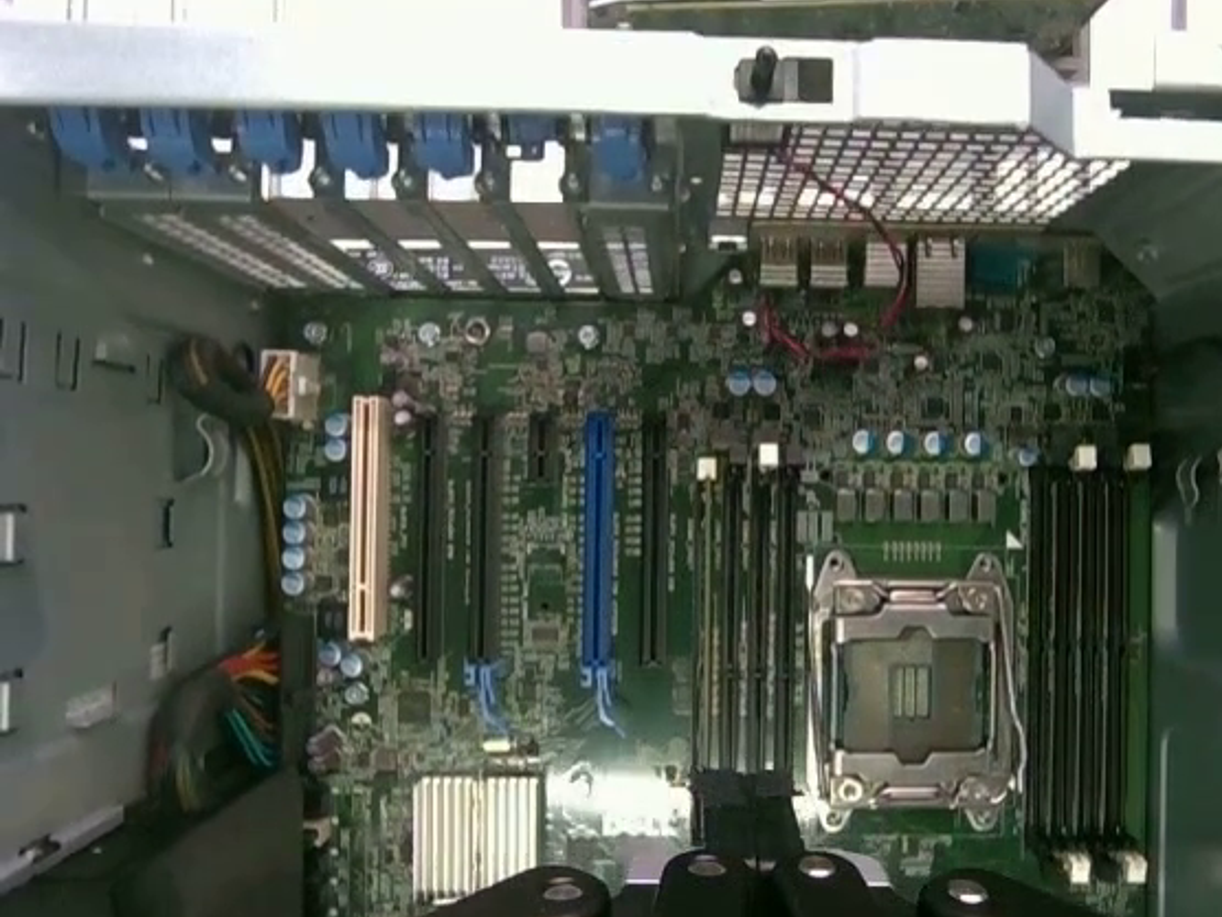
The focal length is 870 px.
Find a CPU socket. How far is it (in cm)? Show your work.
Pixel: (915, 724)
Opposite edges: (917, 581), (917, 805)
Size in pixels = 805 − 581 = 224 px
Physical size ≈ 8.3 cm
Depth = focal length × physical size ÷ size in pixels = 870 × 8.3 ÷ 224 = 32.2 cm
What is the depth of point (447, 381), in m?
0.321
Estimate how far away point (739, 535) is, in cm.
32.0
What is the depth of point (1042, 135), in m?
0.180
